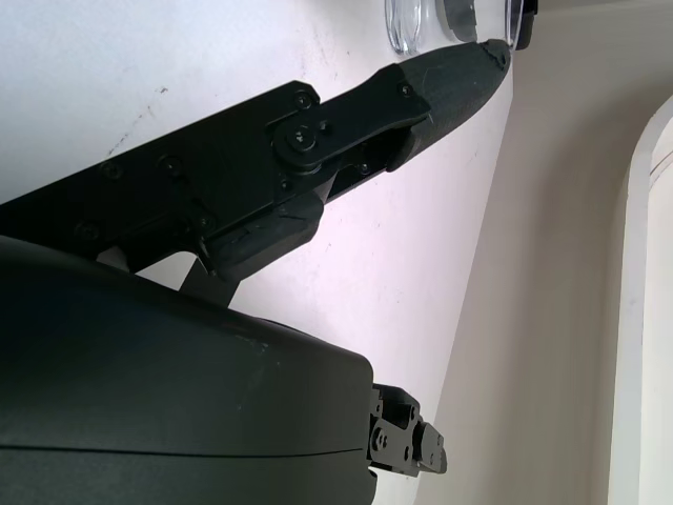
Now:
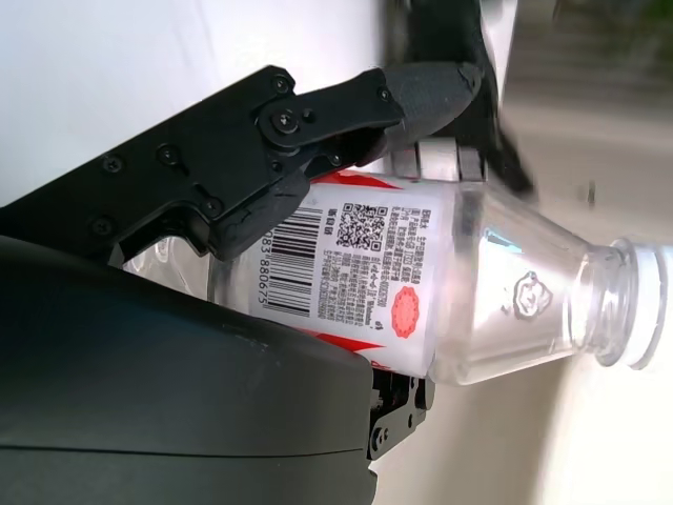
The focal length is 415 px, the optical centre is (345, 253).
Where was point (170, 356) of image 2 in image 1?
on the gripper
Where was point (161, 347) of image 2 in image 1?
on the gripper
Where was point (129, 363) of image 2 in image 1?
on the gripper
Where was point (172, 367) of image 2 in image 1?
on the gripper
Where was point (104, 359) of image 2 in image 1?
on the gripper
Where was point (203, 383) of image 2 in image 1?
on the gripper
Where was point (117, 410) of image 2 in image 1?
on the gripper
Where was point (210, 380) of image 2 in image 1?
on the gripper
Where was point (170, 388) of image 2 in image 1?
on the gripper
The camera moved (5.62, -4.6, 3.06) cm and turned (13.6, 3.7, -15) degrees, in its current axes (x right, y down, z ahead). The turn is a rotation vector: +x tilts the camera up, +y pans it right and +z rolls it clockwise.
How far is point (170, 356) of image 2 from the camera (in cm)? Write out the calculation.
Same point in image 1: it moves with the camera, so can't triangulate
Estimated depth: about 5.7 cm
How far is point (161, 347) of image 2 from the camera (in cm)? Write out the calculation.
Same point in image 1: it moves with the camera, so can't triangulate
Estimated depth: about 5.6 cm
